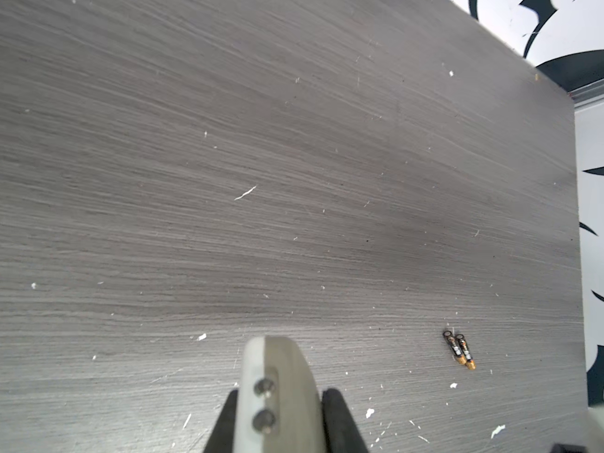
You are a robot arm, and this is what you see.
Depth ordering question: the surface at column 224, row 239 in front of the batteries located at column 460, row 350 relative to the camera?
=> Yes
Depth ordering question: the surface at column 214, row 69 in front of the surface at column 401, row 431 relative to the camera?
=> Yes
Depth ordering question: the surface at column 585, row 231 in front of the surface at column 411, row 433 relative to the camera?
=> No
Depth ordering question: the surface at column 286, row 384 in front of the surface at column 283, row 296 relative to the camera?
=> Yes
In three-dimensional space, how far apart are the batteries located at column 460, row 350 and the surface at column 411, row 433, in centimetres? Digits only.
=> 11.5
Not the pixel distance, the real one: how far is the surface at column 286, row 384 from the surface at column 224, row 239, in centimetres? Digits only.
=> 19.5
